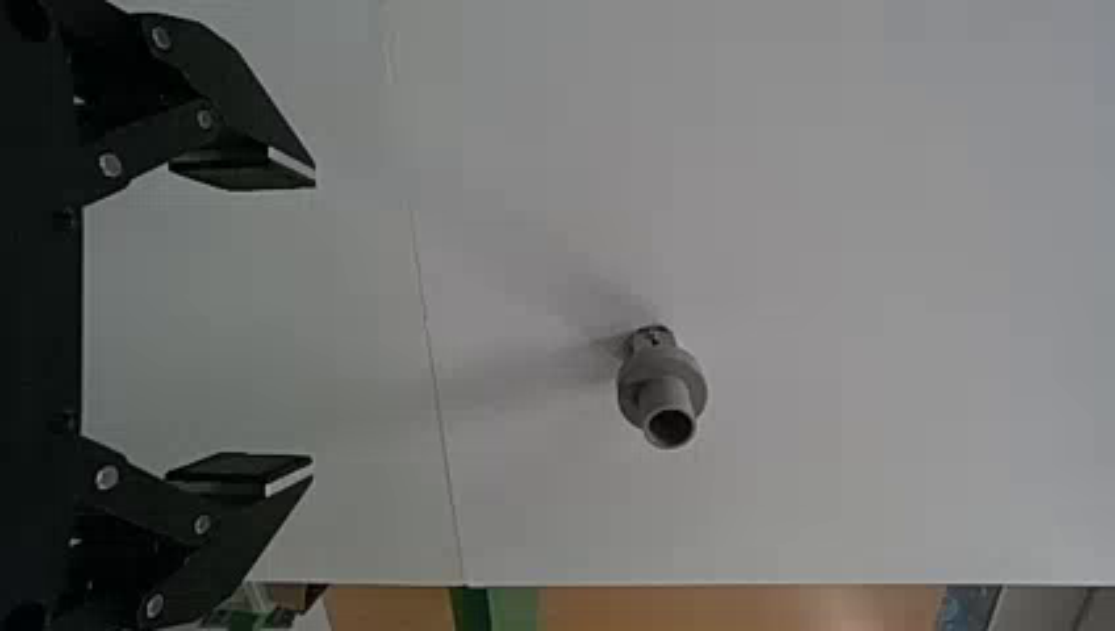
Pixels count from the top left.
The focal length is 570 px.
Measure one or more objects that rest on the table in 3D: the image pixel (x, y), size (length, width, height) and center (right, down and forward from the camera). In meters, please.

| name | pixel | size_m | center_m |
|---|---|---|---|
| gray metal pipe fitting | [661, 385] | [0.063, 0.058, 0.126] | [0.077, 0.042, 0.434] |

